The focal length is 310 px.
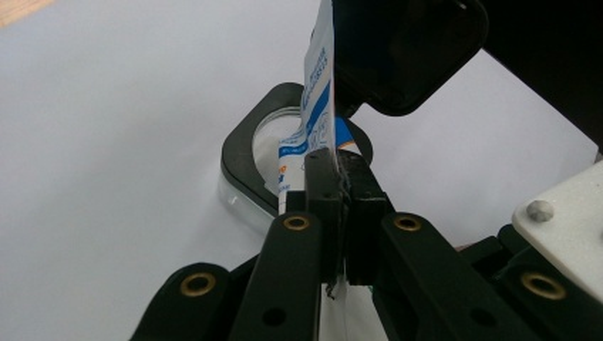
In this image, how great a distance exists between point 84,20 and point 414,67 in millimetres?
261

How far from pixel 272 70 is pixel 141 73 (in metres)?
0.109

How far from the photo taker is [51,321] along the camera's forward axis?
182 mm

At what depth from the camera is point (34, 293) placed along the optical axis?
18.4 centimetres

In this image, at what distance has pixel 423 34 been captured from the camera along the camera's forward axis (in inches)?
5.85

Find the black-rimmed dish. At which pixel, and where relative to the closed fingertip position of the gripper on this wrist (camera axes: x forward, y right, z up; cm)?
[245, 152], offset (5.2, -4.0, 1.1)

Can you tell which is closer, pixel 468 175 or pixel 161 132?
pixel 161 132

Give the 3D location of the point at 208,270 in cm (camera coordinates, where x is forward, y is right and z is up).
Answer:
(6.2, -1.9, -2.0)

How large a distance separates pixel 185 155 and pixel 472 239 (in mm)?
264

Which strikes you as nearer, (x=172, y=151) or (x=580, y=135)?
(x=172, y=151)

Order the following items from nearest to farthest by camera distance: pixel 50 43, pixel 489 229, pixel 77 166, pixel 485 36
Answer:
pixel 485 36, pixel 77 166, pixel 50 43, pixel 489 229

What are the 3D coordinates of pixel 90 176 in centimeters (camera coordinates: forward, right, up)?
(21.3, -14.7, -0.4)

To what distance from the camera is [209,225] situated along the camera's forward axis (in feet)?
0.737

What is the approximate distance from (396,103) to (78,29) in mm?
254

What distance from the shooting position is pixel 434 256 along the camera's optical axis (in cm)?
6.3

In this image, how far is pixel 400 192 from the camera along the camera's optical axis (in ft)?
0.917

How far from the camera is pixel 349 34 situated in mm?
165

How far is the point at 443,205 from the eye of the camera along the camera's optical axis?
0.946ft
